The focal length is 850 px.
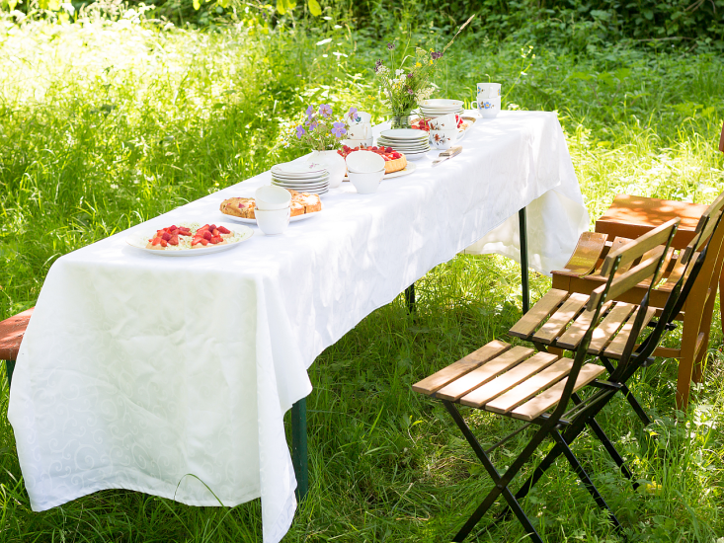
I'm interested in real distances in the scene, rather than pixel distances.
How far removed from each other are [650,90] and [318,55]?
290 centimetres

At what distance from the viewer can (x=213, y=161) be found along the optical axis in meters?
5.60

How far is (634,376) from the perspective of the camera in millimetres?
3416

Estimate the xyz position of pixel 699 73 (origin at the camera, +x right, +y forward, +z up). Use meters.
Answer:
(3.06, 7.62, 1.80)

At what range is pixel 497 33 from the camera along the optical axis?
10310 mm

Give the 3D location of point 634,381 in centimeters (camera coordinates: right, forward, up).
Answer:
(109, 337, -44)

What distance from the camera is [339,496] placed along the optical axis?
2821 mm

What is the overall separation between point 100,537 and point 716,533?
1878 millimetres

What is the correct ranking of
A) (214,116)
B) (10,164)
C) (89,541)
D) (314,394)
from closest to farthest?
(89,541), (314,394), (10,164), (214,116)

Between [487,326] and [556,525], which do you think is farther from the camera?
[487,326]

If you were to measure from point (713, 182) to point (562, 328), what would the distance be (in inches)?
120

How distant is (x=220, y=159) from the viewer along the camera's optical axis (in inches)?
224

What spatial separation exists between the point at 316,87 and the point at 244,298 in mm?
4434

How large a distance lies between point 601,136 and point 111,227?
3.79 metres

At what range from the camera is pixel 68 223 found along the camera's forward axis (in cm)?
482

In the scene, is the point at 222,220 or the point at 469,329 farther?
the point at 469,329

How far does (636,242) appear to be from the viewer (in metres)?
2.02

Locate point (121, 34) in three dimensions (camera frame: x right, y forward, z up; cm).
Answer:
(-229, 816, 227)

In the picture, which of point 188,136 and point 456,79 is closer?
point 188,136

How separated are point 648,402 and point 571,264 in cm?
62

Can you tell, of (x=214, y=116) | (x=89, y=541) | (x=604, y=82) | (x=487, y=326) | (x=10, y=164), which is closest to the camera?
(x=89, y=541)

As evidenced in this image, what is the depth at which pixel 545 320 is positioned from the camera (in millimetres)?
2969

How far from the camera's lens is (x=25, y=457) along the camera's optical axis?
2296mm
